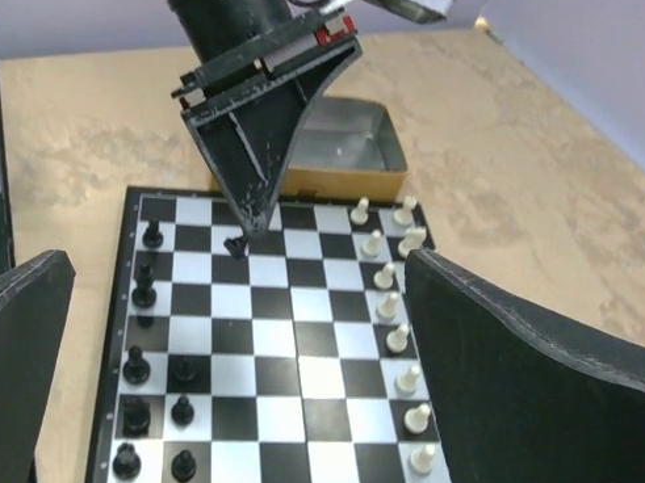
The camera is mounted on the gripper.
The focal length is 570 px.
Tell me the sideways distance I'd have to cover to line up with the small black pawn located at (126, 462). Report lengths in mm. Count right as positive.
-69
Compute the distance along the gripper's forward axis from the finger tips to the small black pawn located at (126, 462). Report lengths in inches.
0.4
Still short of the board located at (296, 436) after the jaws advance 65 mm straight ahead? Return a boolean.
false
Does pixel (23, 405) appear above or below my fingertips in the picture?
below
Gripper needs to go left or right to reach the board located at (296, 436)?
right
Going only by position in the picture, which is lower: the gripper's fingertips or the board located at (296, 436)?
the board located at (296, 436)
